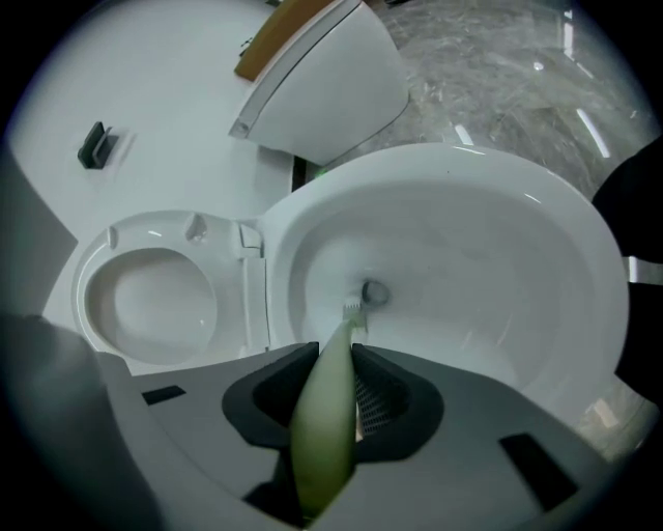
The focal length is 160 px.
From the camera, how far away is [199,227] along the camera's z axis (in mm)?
229

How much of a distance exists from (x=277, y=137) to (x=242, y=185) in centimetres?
27.0

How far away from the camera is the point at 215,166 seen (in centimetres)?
52.9

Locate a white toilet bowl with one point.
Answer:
[487,270]

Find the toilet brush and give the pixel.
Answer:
(322,416)

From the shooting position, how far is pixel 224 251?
25.5 cm

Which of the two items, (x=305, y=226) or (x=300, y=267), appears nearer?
(x=305, y=226)

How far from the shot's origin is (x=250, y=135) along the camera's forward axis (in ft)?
1.562

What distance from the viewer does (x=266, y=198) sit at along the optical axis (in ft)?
2.337

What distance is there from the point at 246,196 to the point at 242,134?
27.6cm

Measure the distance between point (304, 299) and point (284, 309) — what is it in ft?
0.220

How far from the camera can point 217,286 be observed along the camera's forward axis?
23.1 cm

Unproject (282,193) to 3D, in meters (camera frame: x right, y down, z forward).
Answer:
(-0.286, -0.407, 0.774)

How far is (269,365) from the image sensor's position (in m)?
0.070

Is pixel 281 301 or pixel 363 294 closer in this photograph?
pixel 281 301

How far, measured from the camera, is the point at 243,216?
63.3cm

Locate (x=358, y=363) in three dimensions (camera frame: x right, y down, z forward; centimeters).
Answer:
(1.6, 6.2, 9.2)

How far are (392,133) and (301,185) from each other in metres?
0.564

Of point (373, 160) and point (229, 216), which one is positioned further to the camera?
point (229, 216)
